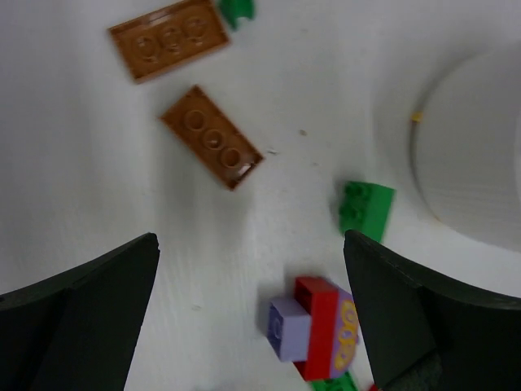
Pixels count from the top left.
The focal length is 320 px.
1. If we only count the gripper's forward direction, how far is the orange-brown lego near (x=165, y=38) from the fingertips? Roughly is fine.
0.11 m
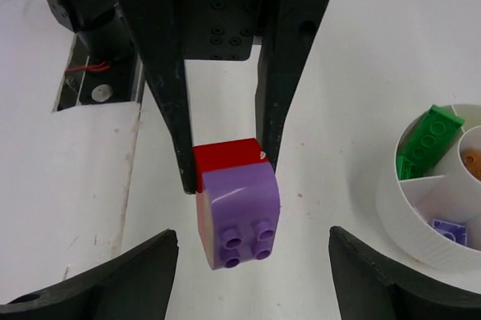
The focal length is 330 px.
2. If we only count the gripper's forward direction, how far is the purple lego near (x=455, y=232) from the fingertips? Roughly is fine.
0.09 m
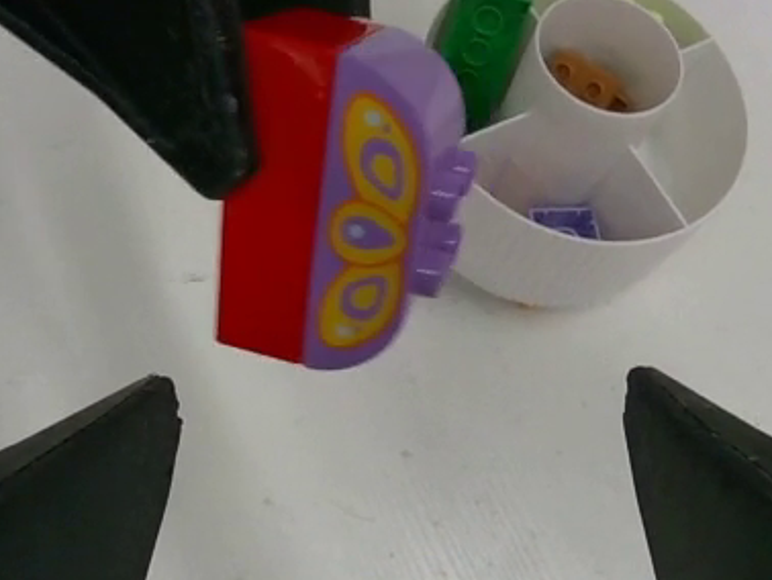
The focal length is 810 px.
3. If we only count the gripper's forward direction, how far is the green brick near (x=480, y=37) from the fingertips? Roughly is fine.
0.24 m
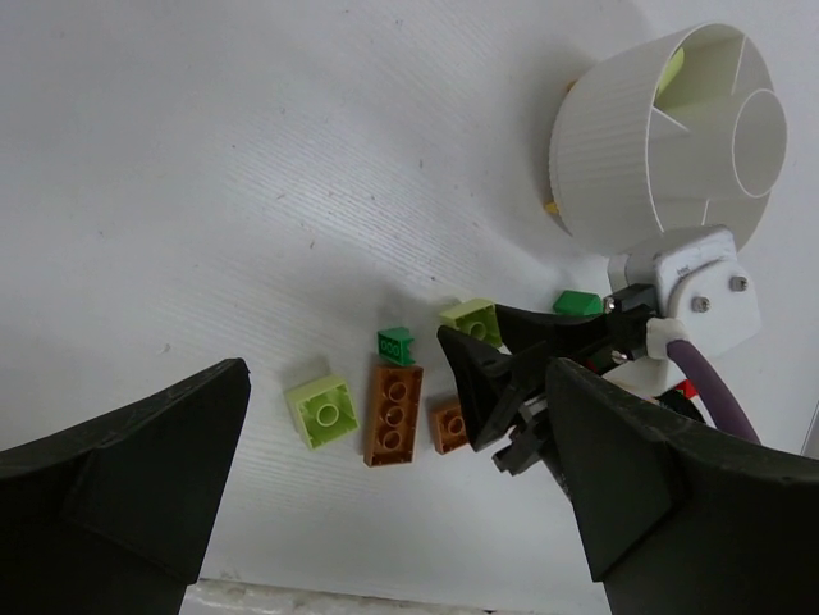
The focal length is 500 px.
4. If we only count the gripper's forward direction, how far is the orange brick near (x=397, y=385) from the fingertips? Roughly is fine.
0.09 m
